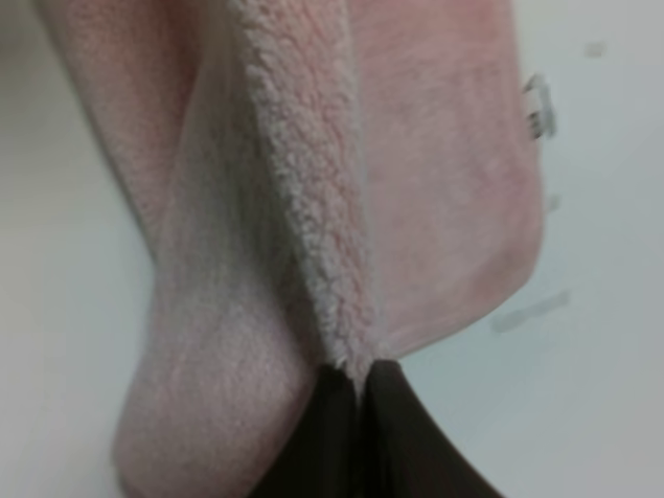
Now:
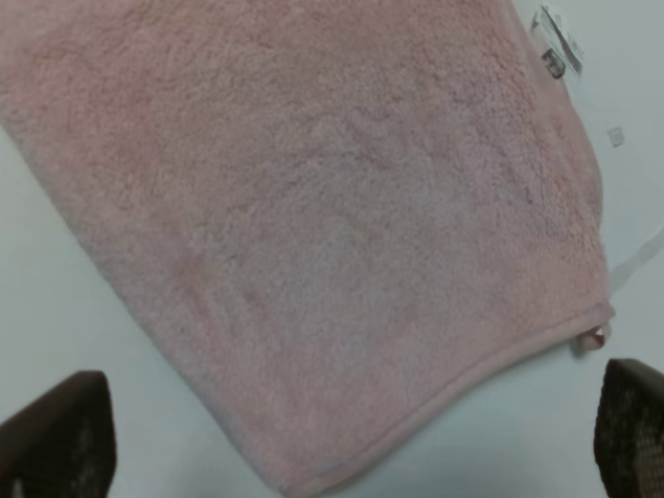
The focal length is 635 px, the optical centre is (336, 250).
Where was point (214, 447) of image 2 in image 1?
[117, 349]
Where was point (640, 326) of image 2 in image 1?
[515, 361]
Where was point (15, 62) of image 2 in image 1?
out of view
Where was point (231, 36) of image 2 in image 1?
out of view
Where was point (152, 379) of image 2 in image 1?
[80, 265]
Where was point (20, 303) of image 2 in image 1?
out of view
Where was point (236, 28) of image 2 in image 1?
out of view
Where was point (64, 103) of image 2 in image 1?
out of view
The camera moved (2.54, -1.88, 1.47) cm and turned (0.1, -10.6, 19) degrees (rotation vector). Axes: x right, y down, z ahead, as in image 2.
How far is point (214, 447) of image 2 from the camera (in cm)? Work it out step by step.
Same point in image 1: (117, 349)
Lens distortion: small
Corrected for the turn = (117, 349) rotated by (-0.1, 10.6, -19) degrees = (282, 391)
Shift in x = 282 − 214 = 68 px
Pixels from centre = 282 − 336 = -54 px
Depth = (focal length × move right − pixels from centre × move ahead) / shift = (635 × 2.54 − (-54) × 1.47) / 68 = (1612.9 − (-79.38)) / 68 = 1692.28 / 68 = 24.9 cm
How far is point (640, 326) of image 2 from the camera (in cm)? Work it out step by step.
Same point in image 1: (515, 361)
Lens distortion: small
Corrected for the turn = (515, 361) rotated by (-0.1, 10.6, -19) degrees = (678, 281)
Shift in y = 281 − 326 = -45 px
Pixels from centre = 281 − 250 = 31 px
Depth = (focal length × move down − pixels from centre × move ahead) / shift = (635 × (-1.88) − 31 × 1.47) / (-45) = (-1193.8 − 45.57) / (-45) = -1239.37 / (-45) = 27.5 cm
